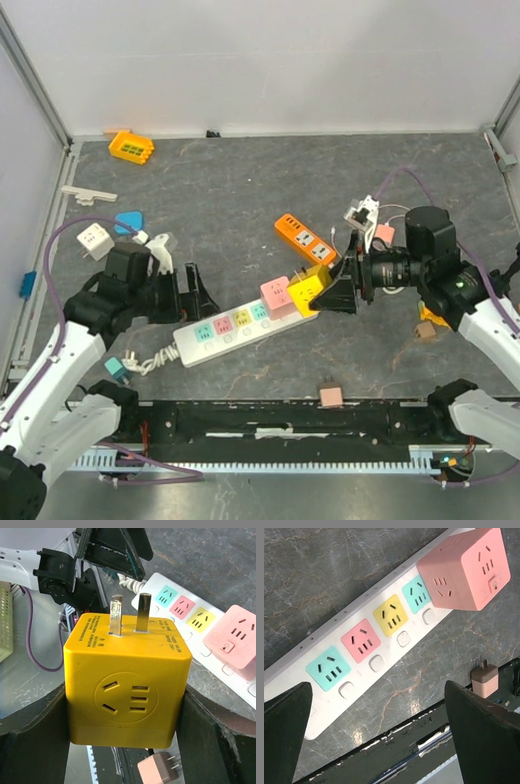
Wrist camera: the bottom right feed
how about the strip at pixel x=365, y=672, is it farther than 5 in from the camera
Yes.
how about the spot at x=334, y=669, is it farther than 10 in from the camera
No.
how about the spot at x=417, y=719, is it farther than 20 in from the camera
No.
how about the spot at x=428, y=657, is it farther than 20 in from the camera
No.
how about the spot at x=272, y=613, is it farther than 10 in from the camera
No.
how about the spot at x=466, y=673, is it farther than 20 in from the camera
No.
